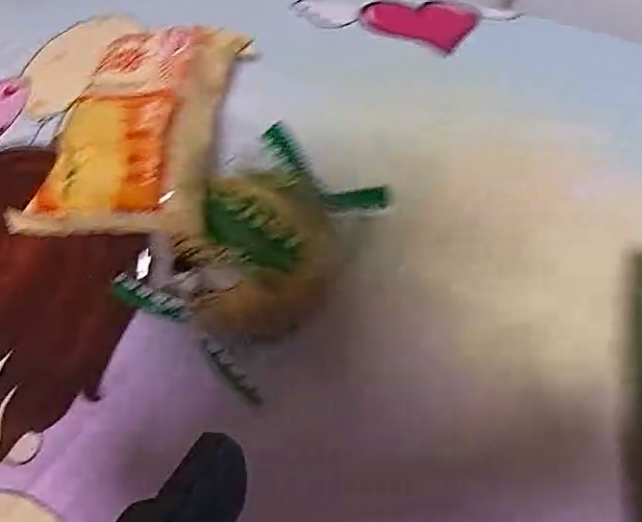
Query: Depth ordering question: the spot at (204,260) in front of the spot at (542,41) relative to the camera?
A) No
B) Yes
Result: B
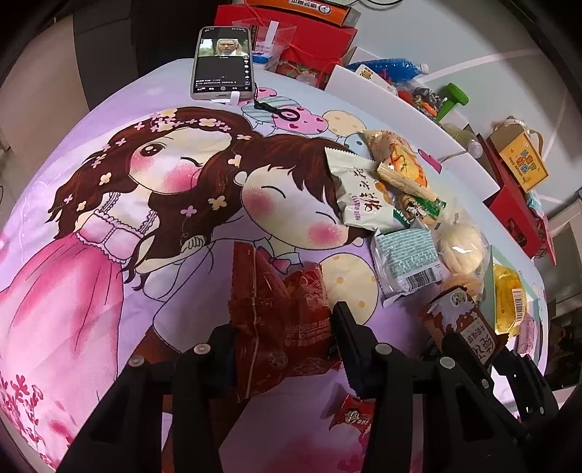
Query: Depth ordering question: the spot at (305,92) in front of the spot at (242,133) relative to the camera?
A) Yes
B) No
Result: B
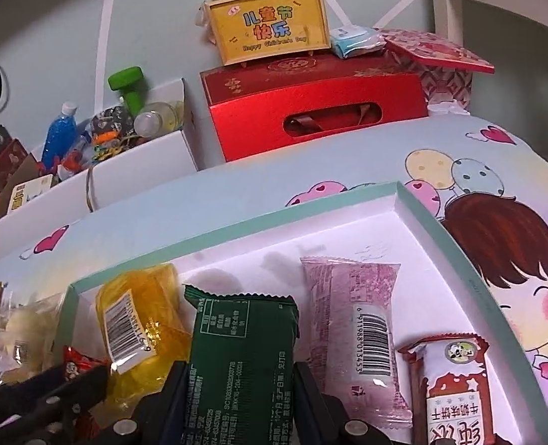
Query: Depth ordering question: the spot at (38,391) in front of the spot at (354,155) relative to the camera?
A) No
B) Yes
Result: B
